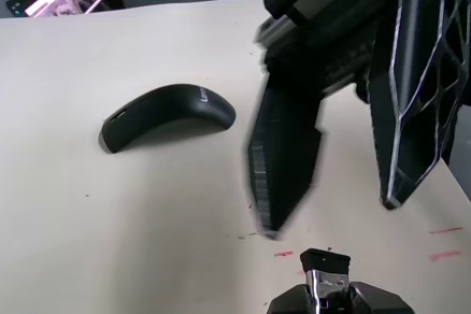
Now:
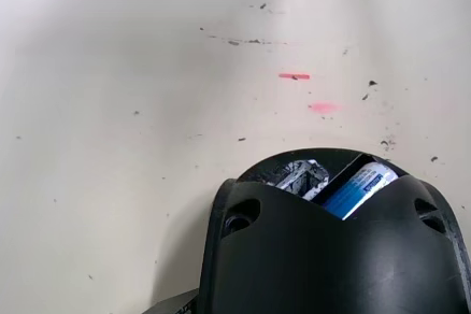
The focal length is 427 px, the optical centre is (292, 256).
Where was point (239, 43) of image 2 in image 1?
[244, 237]
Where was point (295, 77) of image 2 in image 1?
[284, 254]
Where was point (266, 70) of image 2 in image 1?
[266, 253]
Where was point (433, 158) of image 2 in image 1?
hidden
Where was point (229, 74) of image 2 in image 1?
[245, 261]
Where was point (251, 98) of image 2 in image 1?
[263, 274]
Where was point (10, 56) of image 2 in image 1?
[109, 275]
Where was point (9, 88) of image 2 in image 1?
[117, 298]
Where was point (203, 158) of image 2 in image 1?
out of view
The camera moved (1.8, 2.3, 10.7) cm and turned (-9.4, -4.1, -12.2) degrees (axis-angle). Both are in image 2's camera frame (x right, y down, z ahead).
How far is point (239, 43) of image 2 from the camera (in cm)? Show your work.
In image 1: (244, 237)
Lens distortion: small
Corrected for the turn = (244, 237) rotated by (9.4, 4.1, 12.2) degrees = (287, 160)
Shift in y = 160 - 43 = 117 px
Pixels from centre = 160 - 256 = -96 px
Depth = (focal length * move down - pixels from centre * move ahead) / shift = (427 * 2.3 - (-96) * 10.7) / 117 = (982.1 - (-1027.2)) / 117 = 2009.3 / 117 = 17.2 cm
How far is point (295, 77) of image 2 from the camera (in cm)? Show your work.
In image 1: (284, 254)
Lens distortion: small
Corrected for the turn = (284, 254) rotated by (9.4, 4.1, 12.2) degrees = (323, 185)
Shift in y = 185 - 77 = 108 px
Pixels from centre = 185 - 256 = -71 px
Depth = (focal length * move down - pixels from centre * move ahead) / shift = (427 * 2.3 - (-71) * 10.7) / 108 = (982.1 - (-759.7)) / 108 = 1741.8 / 108 = 16.1 cm
